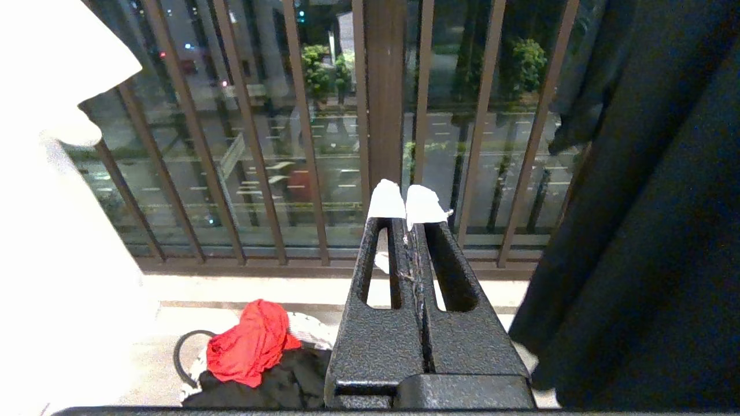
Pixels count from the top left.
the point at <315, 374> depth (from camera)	32.1 inches
